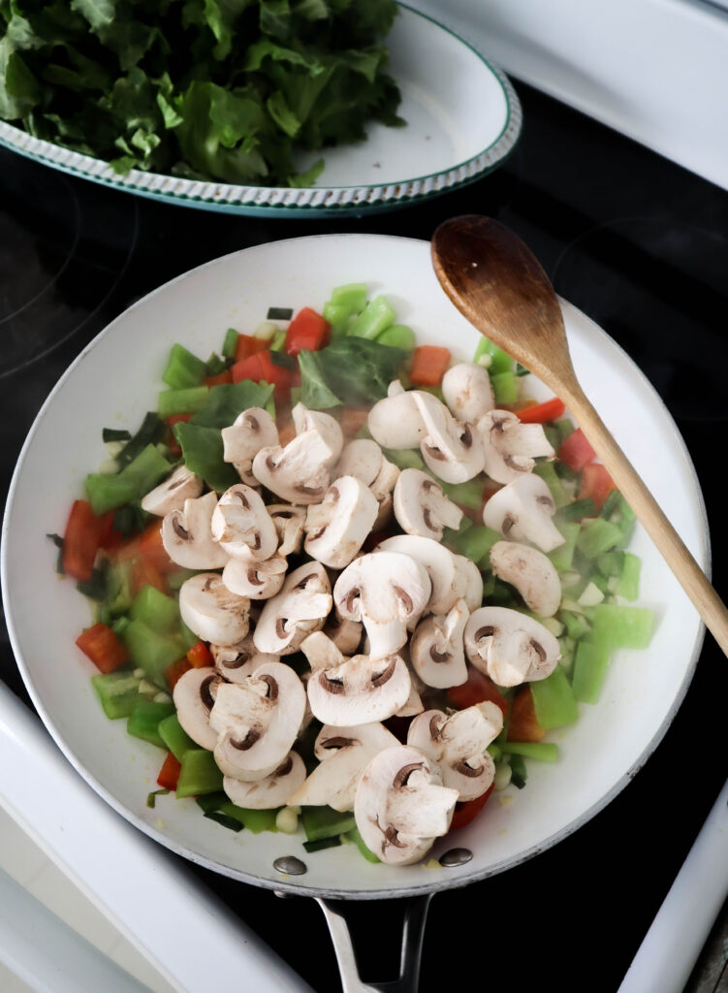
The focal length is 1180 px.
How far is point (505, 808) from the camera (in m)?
0.472
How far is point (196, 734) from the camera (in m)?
0.478
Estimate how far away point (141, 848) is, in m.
0.467
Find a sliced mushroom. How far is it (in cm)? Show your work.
Location: (402, 805)
Edge pixels: (400, 864), (404, 745)
Apparent size = √((404 − 400)² + (864 − 745)²) = 119 px
Real size ≈ 4.6 cm
Depth = focal length × real size / apparent size = 1180 × 4.6 / 119 = 45.6 cm
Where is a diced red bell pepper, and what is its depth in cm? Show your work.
Location: (83, 539)
Edge pixels: (76, 578), (90, 504)
Apparent size = √((90 − 76)² + (578 − 504)²) = 75 px
Real size ≈ 3.3 cm
Depth = focal length × real size / apparent size = 1180 × 3.3 / 75 = 51.9 cm
